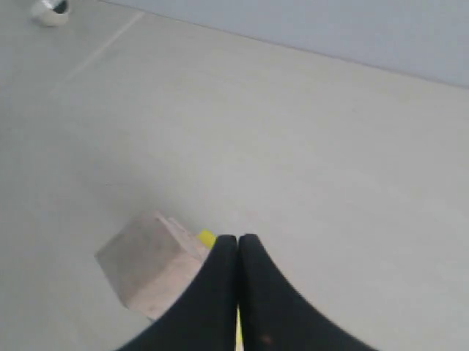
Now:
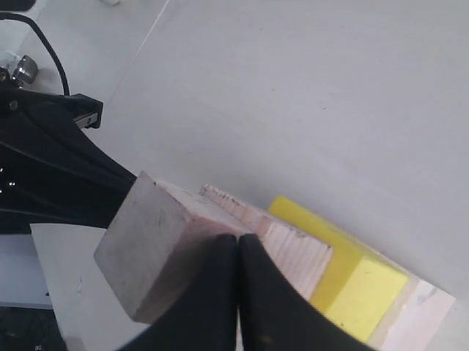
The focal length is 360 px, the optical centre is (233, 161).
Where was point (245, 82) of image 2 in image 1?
[168, 132]
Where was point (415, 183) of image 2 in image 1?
[288, 233]
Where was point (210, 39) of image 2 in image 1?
[139, 87]
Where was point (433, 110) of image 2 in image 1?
[305, 183]
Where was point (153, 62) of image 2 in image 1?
[76, 93]
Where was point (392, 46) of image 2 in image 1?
[284, 132]
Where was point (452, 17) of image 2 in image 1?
[324, 122]
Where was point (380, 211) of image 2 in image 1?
hidden
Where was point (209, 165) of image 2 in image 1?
[124, 199]
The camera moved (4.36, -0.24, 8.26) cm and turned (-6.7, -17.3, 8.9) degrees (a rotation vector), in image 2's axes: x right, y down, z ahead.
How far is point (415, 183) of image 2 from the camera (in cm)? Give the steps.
Same point in image 1: (288, 233)
Lens distortion: small
With the camera's turn undone = (288, 233) rotated by (6.7, 17.3, -8.9) degrees = (415, 176)
Parallax in y = 176 − 183 = -7 px, too small to triangulate
Depth ≈ 29.3 cm
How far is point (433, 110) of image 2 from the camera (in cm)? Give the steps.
Same point in image 1: (305, 183)
Lens distortion: small
With the camera's turn undone = (305, 183) rotated by (6.7, 17.3, -8.9) degrees = (429, 119)
Parallax in y = 119 − 110 = 9 px, too small to triangulate
Depth ≈ 30.7 cm
